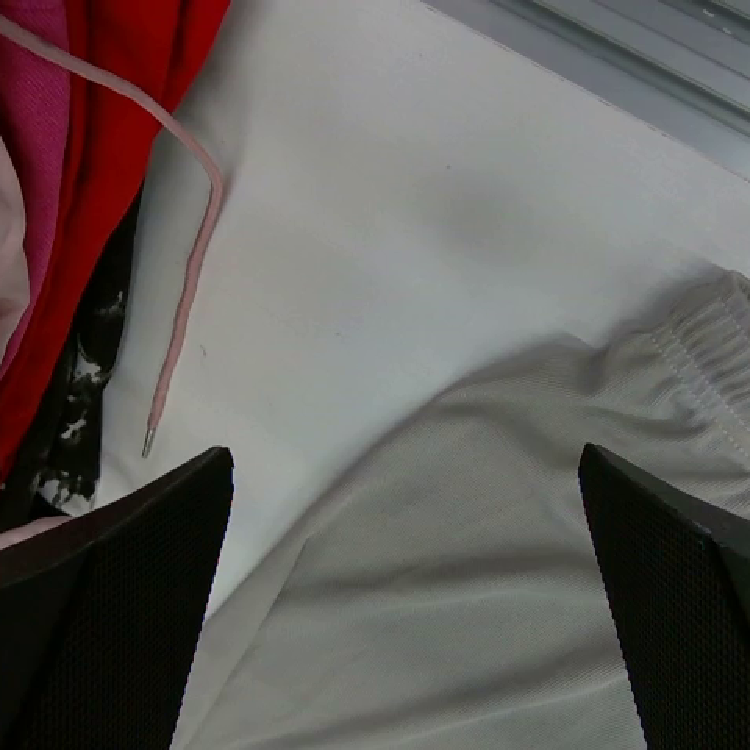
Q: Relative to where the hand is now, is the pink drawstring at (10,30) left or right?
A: left
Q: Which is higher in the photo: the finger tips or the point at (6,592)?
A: the finger tips
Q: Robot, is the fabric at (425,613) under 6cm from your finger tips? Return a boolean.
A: false
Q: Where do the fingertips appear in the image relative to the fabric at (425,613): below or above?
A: above
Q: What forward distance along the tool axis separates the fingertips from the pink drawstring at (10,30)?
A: 110mm
